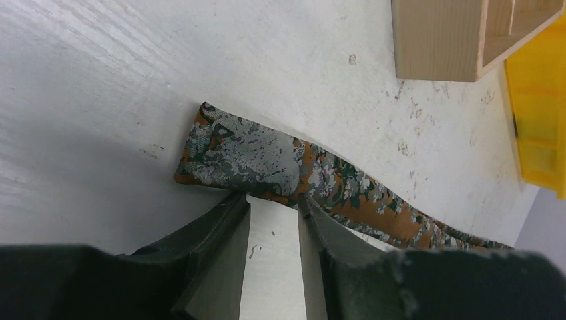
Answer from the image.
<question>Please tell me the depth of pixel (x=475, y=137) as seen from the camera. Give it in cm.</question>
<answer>approximately 33.7 cm</answer>
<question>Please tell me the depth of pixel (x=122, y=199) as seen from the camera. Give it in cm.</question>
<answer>approximately 11.7 cm</answer>
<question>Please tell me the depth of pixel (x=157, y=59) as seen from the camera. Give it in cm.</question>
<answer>approximately 11.2 cm</answer>
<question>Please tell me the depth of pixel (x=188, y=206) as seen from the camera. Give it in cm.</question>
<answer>approximately 13.6 cm</answer>
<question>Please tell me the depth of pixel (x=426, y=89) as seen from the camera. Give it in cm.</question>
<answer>approximately 24.1 cm</answer>
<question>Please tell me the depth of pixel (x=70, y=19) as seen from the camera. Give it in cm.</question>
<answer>approximately 9.3 cm</answer>
